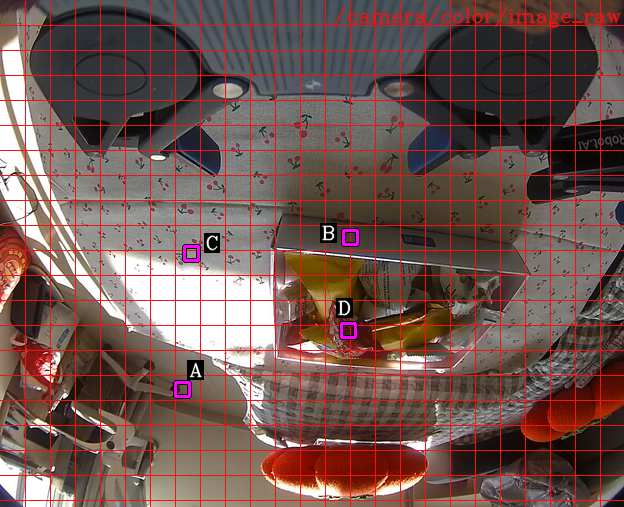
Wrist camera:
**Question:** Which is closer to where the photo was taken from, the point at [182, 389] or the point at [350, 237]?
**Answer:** the point at [350, 237]

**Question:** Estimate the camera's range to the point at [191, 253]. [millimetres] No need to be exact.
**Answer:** approx. 311 mm

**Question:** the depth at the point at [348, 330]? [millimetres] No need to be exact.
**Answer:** approx. 256 mm

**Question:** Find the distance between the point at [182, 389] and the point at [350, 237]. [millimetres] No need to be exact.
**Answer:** approx. 1971 mm

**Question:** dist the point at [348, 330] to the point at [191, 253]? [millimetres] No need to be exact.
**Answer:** approx. 192 mm

